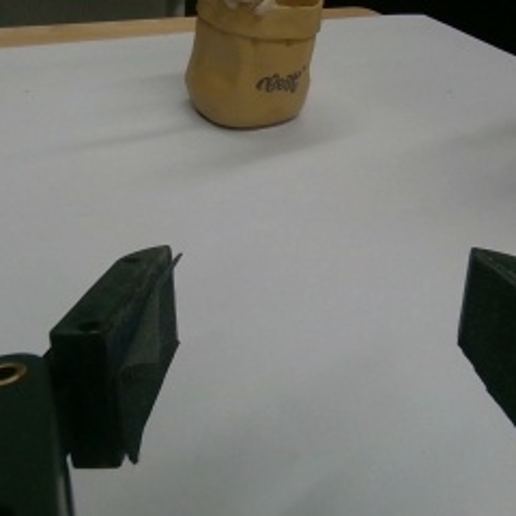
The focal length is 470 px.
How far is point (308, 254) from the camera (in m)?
0.235
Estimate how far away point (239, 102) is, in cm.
29.8
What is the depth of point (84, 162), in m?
0.262
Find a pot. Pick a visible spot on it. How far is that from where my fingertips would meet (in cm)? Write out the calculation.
Where the fingertips would meet: at (313, 289), depth ≈ 11.4 cm
Pot: at (252, 65), depth ≈ 28.5 cm
Forward = object depth - fingertip depth = 28.5 - 11.4 = 17.1 cm
Right of the fingertips ≈ -2.2 cm
Down from the fingertips ≈ -12.6 cm
Straight-line distance = √(forward² + right² + down²) = √(17.1² + (-2.2)² + (-12.6)²) = 21.4 cm
